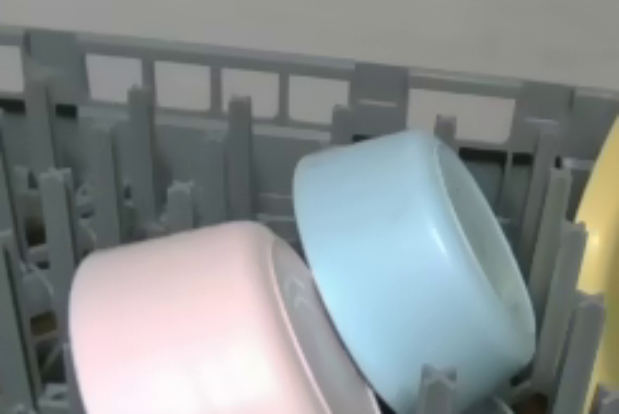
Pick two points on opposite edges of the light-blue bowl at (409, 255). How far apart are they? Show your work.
Actual size ≈ 10.2 cm
Edge pixels: (352, 145), (479, 399)
Size in pixels = sqrt((479 - 352)^2 + (399 - 145)^2) = 284 px
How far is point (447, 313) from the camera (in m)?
0.270
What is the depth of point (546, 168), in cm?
46.8
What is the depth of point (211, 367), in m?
0.195
